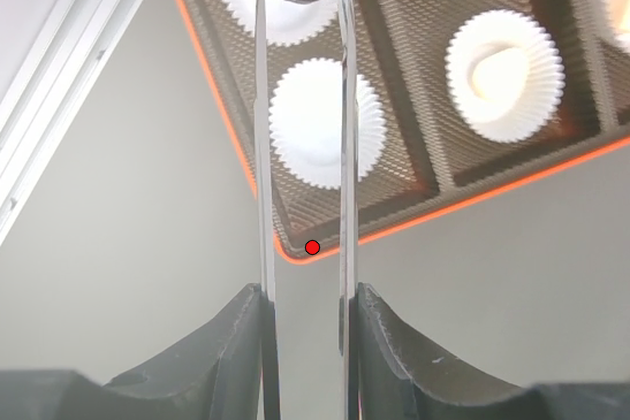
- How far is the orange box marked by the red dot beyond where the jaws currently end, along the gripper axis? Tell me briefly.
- 3.3 in more.
